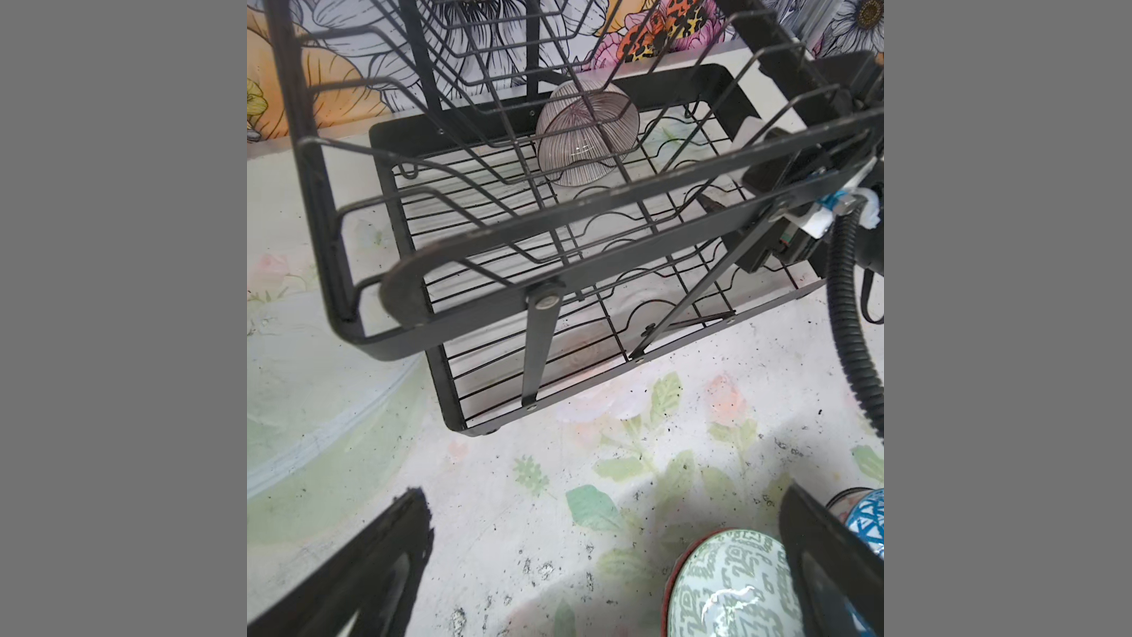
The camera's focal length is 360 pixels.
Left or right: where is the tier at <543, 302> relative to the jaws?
left
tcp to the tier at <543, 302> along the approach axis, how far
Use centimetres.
4.7 centimetres
